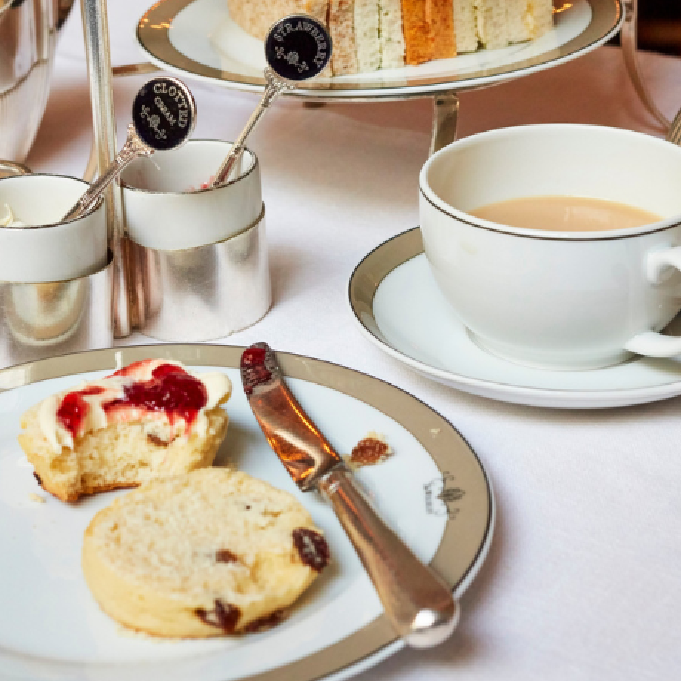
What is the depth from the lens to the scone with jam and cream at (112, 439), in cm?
58.5
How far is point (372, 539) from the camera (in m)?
0.54
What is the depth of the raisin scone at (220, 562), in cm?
50.7
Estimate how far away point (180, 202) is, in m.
0.70
